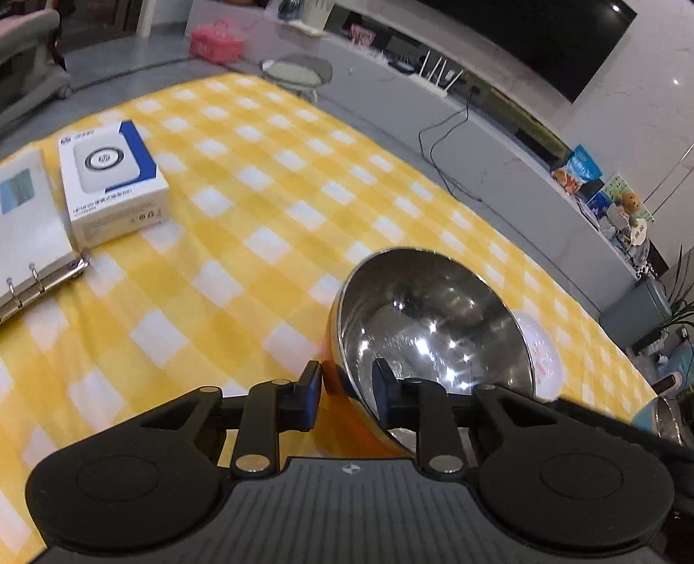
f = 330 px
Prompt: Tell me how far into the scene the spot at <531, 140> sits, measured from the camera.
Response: 133.3 centimetres.

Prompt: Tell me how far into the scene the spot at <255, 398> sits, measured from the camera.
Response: 8.9 centimetres.

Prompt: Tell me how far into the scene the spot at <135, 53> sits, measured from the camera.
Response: 117.0 centimetres.

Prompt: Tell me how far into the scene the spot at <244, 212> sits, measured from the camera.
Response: 23.3 centimetres.

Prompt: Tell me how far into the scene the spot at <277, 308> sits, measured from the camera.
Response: 19.7 centimetres.

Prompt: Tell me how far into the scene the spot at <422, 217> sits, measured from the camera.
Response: 33.1 centimetres.

